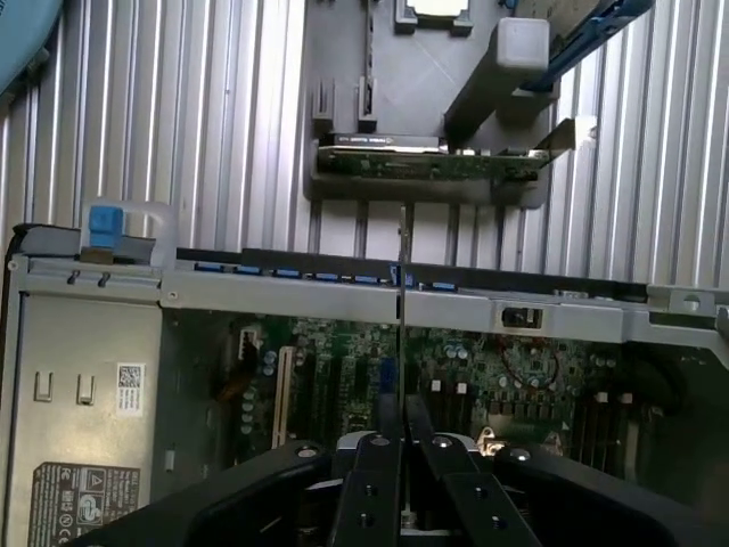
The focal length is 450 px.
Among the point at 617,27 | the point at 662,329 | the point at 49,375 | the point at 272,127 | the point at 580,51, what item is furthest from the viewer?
the point at 272,127

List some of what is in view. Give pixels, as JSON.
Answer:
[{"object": "ram", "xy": [402, 286]}]

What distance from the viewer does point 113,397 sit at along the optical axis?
213 millimetres

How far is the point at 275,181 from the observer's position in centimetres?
37.8

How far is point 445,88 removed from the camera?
376mm

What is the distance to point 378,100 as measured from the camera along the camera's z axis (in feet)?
1.227

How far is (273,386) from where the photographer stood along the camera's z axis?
1.186 feet

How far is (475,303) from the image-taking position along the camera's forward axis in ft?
0.701

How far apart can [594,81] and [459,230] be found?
17.7cm

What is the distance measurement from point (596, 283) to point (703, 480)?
0.155 m

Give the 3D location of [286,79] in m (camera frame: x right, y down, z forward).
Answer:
(-0.065, -0.168, 0.377)

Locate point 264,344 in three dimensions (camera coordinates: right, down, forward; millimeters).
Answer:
(-79, 53, 361)

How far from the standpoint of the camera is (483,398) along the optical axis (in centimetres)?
36.8

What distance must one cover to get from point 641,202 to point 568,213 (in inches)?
2.62

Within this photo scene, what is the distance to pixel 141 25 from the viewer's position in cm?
37.2

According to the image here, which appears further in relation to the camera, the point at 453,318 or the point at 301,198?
the point at 301,198

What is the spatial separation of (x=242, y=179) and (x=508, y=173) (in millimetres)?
215

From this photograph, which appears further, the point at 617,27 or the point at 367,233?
the point at 367,233
